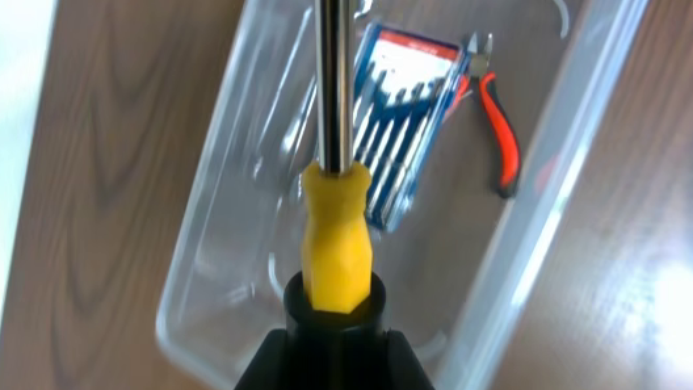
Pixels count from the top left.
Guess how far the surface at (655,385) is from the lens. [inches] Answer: 10.5 in
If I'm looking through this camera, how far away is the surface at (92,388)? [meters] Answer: 0.401 m
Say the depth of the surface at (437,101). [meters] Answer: 0.286 m
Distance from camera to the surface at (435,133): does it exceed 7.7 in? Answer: yep
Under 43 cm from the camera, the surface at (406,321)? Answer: yep
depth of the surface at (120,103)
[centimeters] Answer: 38.1 cm
